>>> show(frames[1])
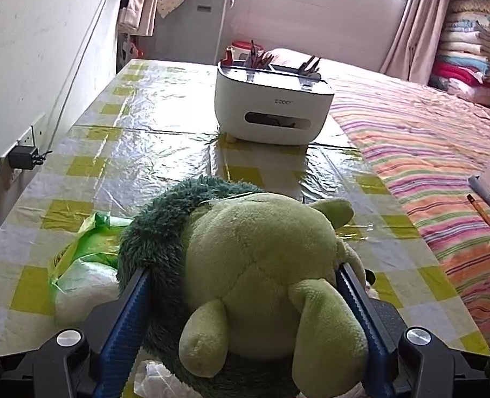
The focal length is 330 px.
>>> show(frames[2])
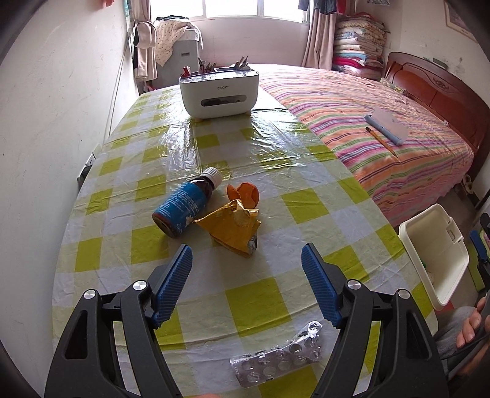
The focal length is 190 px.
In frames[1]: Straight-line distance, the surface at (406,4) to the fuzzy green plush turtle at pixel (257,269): 327.1 cm.
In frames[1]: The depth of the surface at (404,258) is 39.2 cm.
